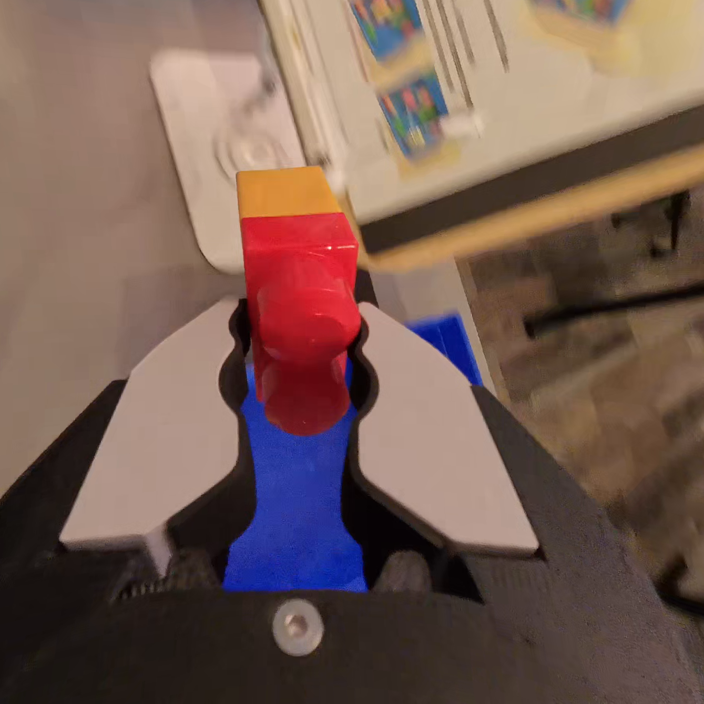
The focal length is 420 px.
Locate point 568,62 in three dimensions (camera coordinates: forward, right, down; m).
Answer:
(0.241, 0.115, -0.159)

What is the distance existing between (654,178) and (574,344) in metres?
1.981

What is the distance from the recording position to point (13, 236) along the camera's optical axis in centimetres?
29.6

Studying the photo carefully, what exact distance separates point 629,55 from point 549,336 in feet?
6.045

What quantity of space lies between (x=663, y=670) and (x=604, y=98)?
0.886ft

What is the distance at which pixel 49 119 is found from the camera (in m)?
0.318

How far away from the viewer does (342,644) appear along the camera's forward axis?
0.167 feet

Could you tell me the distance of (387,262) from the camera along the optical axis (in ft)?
0.888

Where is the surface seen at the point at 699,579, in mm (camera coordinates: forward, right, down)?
(2339, 1626, 1070)

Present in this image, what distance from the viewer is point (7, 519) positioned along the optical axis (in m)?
0.060

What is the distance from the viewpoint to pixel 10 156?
0.300 m

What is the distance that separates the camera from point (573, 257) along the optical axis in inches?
83.91

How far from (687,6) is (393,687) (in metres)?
0.324

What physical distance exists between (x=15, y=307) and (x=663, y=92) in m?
0.435

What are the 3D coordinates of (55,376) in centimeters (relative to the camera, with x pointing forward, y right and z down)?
(30.5, -23.3, 1.9)

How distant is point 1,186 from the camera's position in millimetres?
294

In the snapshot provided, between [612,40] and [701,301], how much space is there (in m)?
3.168

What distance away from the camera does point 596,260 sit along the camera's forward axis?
2.236m
